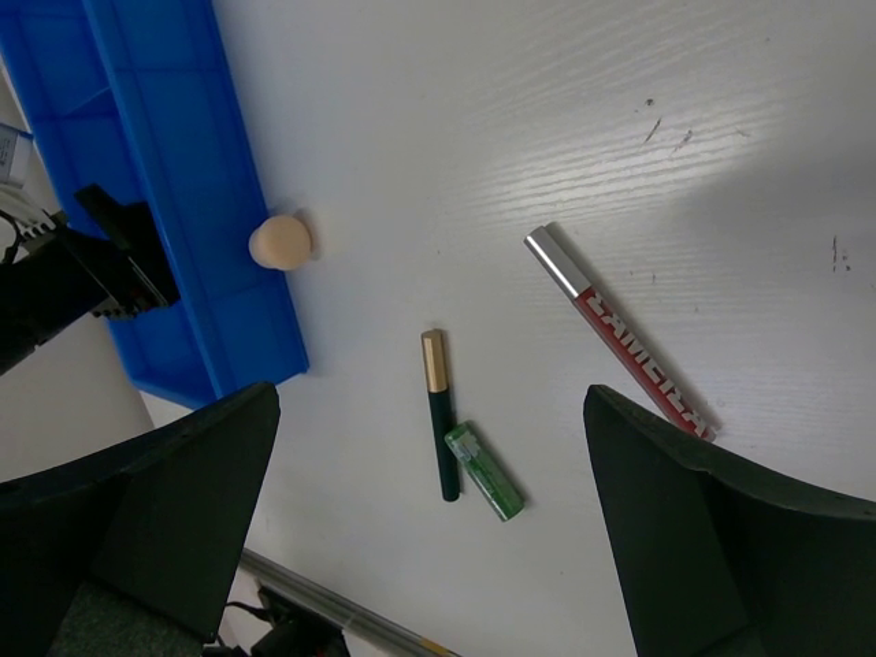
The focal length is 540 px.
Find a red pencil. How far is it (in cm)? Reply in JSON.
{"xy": [623, 349], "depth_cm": 25.8}
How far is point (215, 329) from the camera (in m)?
0.40
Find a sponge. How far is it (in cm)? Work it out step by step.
Position in the image: (281, 242)
Edge pixels: (252, 258), (309, 230)
Span in the image = sqrt((309 - 252)**2 + (258 - 230)**2) = 64 px
Actual span ~ 4.6 cm
Distance = focal length * actual span / span in the image = 540 * 4.6 / 64 = 38.8 cm
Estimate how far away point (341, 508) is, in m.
0.53
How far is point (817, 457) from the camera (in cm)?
23.1
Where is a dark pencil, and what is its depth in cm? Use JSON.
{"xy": [438, 418], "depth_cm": 36.4}
